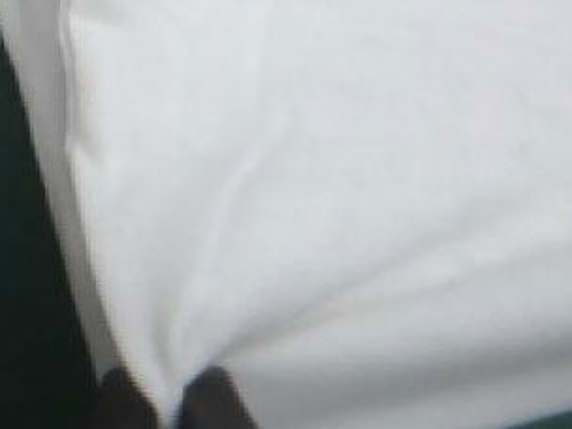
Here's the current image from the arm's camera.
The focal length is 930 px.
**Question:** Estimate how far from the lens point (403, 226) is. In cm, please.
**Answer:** 15.7 centimetres

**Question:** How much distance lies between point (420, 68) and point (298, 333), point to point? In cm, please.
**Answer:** 5.1 centimetres

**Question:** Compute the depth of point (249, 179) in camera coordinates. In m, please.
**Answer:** 0.151 metres

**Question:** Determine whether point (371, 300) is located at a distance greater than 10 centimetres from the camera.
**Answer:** Yep

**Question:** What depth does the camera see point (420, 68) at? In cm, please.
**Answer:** 16.3 centimetres

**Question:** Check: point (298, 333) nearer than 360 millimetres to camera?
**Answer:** Yep

